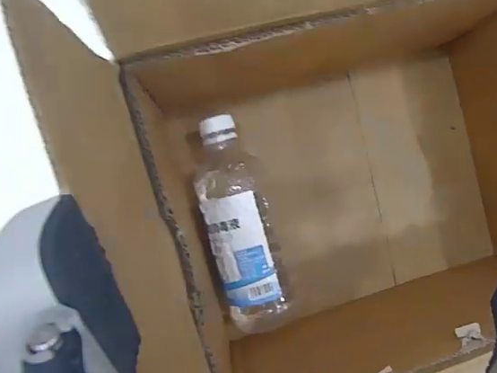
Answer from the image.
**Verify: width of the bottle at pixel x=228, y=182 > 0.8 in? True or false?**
True

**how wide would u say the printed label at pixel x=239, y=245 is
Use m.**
Just about 0.045 m.

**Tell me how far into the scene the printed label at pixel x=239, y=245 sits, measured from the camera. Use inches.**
About 13.7 in from the camera.

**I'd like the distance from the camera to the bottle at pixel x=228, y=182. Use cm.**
I'd estimate 34.9 cm.

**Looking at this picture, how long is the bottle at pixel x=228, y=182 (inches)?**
Best guess, 7.5 in.

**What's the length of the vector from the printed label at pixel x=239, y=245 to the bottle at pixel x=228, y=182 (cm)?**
I get 5.2 cm.

